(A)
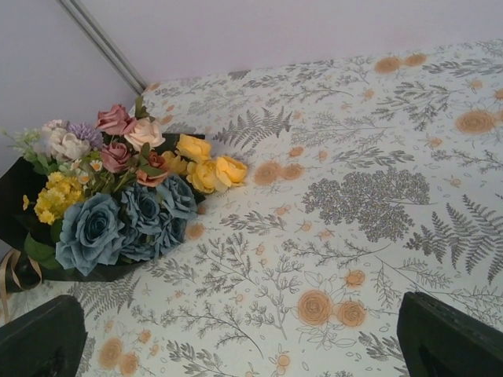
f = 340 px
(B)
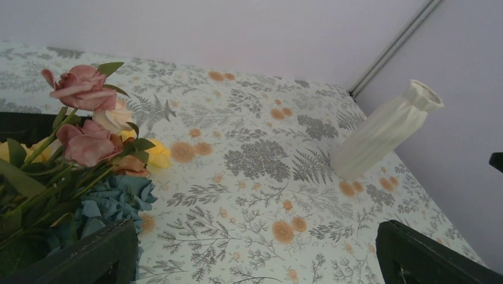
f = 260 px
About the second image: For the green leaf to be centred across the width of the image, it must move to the right.
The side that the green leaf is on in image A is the left.
